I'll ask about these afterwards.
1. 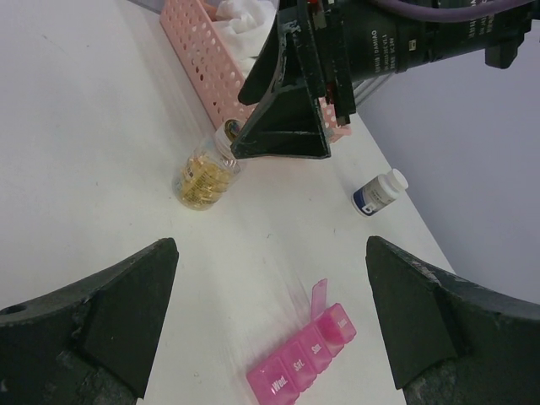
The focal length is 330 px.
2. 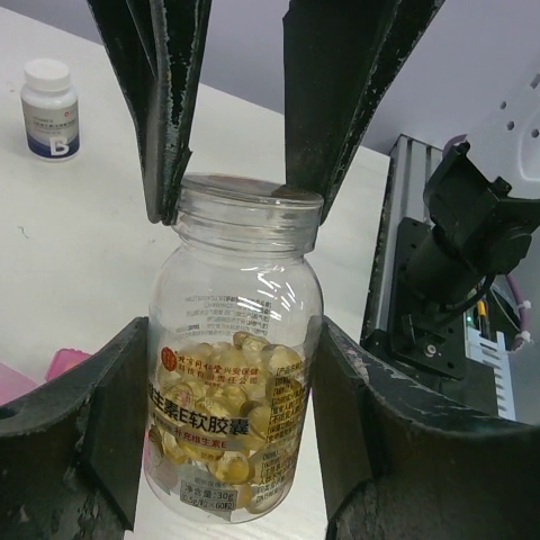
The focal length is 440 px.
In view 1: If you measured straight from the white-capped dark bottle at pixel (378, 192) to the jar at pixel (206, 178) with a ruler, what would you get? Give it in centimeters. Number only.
32.8

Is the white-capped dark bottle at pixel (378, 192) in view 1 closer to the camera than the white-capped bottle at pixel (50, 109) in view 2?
No.

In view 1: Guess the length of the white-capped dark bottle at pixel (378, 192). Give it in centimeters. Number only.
9.5

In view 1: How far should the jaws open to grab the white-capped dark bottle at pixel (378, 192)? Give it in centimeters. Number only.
4.9

